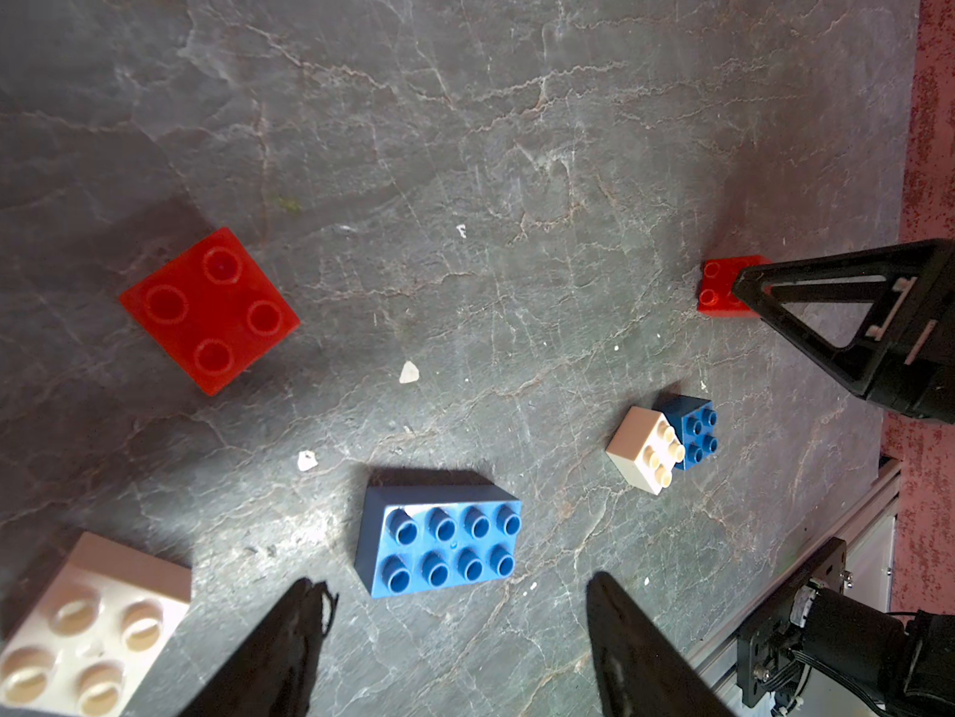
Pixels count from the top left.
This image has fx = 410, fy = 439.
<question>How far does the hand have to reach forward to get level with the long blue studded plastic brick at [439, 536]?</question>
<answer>0.048 metres forward.</answer>
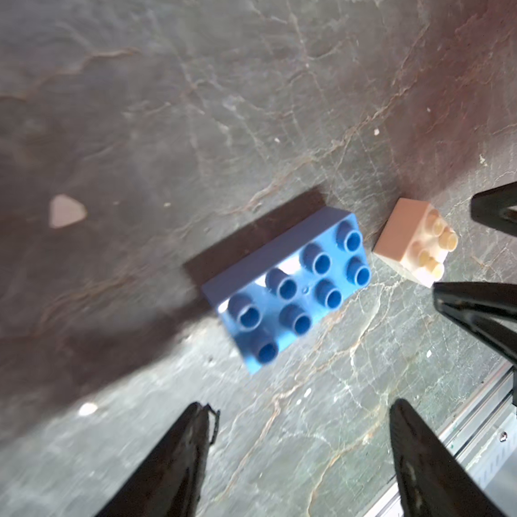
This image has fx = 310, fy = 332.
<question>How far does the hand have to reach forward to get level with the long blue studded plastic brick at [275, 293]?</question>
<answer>0.026 metres forward.</answer>
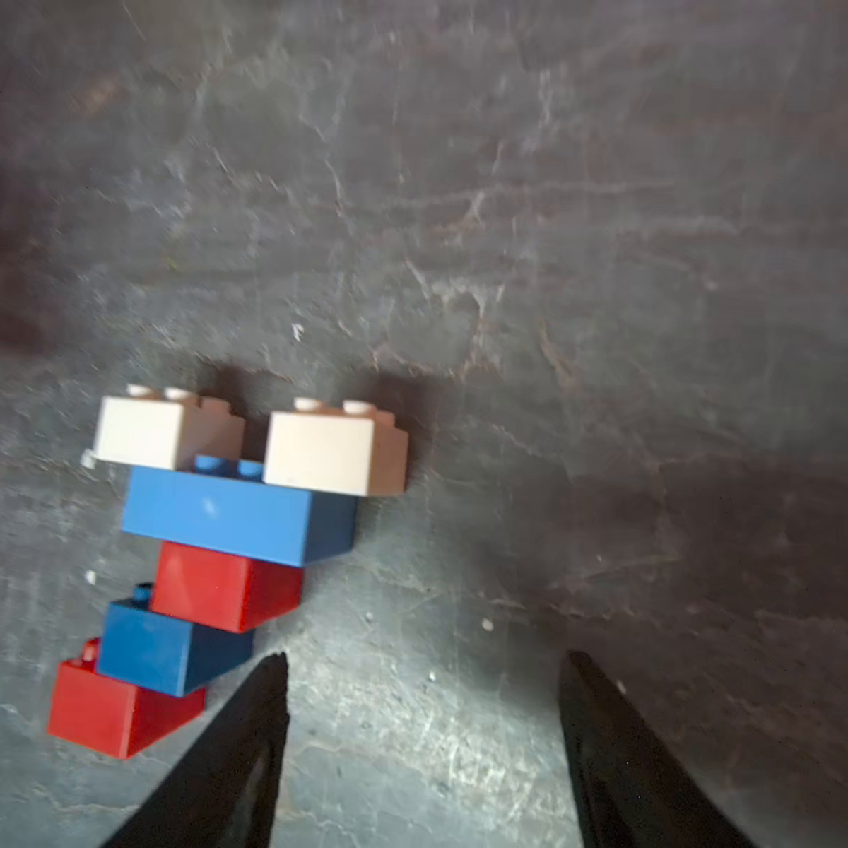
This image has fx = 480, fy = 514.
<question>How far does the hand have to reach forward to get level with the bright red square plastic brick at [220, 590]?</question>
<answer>0.037 metres forward.</answer>
